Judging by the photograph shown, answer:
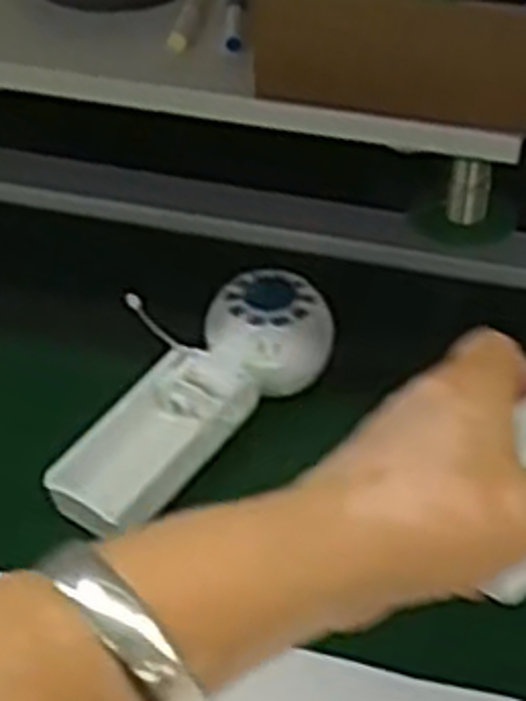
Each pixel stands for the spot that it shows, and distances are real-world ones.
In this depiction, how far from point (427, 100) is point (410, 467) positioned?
1.391 feet

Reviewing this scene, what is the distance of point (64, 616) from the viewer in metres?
0.313

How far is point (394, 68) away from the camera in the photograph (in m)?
0.718

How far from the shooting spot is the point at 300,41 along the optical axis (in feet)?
2.345

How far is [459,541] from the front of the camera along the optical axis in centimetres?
33.7

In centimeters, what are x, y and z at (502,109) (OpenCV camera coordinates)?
(13.5, -13.4, 71.6)

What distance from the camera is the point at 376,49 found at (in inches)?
28.08

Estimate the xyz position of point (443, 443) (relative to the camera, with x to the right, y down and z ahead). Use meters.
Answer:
(0.051, 0.026, 0.348)

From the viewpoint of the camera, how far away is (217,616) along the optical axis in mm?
319

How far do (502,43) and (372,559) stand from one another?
44.2 centimetres

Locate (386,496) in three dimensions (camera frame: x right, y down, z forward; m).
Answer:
(0.033, 0.039, 0.333)

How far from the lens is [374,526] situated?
1.078 ft

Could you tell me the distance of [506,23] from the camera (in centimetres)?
69.3

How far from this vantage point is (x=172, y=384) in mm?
638
